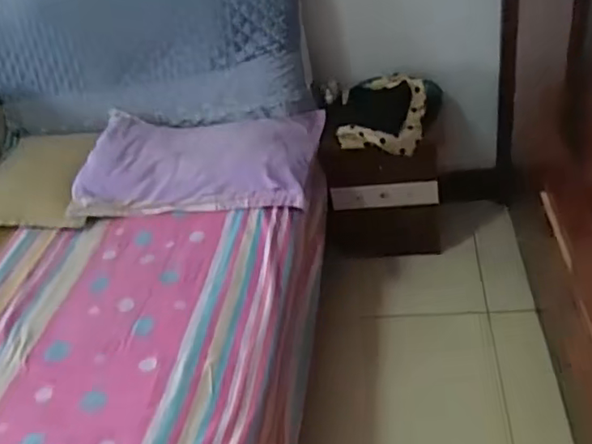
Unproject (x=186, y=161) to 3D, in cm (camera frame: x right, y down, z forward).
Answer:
(-30.7, -17.0, 164.5)

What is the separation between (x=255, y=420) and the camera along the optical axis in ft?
3.702

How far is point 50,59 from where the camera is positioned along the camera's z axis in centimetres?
189.7

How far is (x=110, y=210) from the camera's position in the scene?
1665 millimetres

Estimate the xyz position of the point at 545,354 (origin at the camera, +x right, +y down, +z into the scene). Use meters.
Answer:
(0.719, 0.382, 1.667)

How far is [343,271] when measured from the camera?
1.904 meters

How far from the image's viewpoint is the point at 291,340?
1.352 metres

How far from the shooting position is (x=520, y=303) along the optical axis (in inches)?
71.77

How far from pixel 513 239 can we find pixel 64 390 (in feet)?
4.992

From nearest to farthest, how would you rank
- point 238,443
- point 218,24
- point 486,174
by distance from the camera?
point 238,443 < point 218,24 < point 486,174

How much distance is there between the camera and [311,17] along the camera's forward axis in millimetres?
1919

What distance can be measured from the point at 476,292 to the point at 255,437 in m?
1.011

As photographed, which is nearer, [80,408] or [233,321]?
[80,408]

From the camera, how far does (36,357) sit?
1.292 m

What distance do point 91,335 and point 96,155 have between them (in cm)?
67.4

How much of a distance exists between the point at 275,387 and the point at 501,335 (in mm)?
824

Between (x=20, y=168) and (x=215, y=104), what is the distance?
0.630m

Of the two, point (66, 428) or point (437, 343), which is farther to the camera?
point (437, 343)

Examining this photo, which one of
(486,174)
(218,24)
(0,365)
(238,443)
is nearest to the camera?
(238,443)

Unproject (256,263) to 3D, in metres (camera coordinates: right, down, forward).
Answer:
(-0.097, 0.102, 1.429)

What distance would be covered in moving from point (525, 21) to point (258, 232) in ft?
3.396

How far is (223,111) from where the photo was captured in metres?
1.833

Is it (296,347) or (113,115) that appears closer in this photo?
(296,347)
